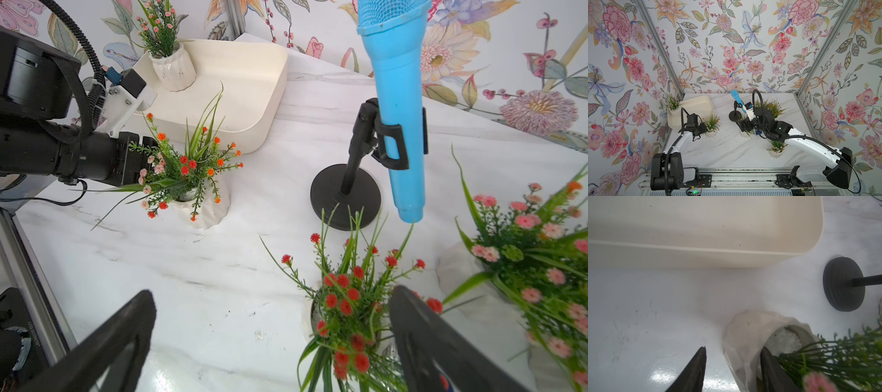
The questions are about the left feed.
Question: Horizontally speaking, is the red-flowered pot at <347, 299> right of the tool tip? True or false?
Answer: true

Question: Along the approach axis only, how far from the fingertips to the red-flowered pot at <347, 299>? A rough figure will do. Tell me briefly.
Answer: Estimated 0.06m.

